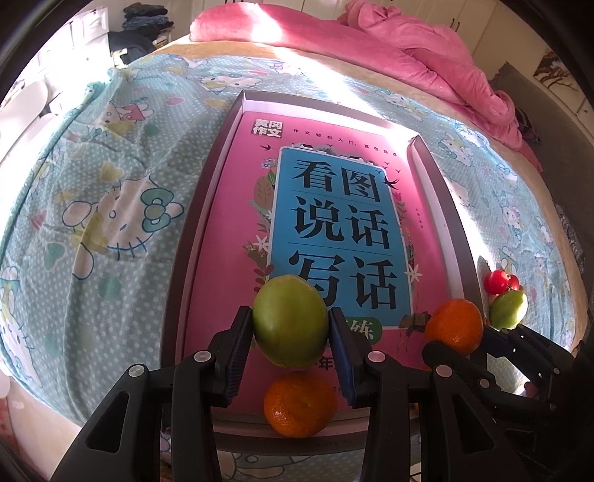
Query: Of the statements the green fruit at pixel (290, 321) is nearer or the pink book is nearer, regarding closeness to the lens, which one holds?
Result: the green fruit is nearer
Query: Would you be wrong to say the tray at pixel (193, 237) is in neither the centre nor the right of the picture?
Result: no
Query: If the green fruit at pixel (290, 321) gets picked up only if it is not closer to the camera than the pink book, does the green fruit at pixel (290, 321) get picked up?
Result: no
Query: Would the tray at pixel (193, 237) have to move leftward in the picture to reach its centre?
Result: no
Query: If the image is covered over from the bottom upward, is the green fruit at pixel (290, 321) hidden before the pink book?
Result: yes
